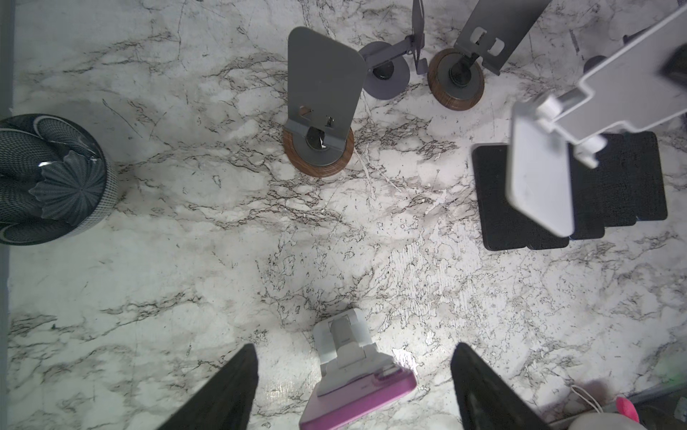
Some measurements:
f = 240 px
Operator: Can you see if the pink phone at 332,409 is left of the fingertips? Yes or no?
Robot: yes
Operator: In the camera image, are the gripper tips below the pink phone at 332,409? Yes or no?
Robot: no
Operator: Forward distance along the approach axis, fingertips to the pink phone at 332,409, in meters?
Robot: approx. 0.014 meters
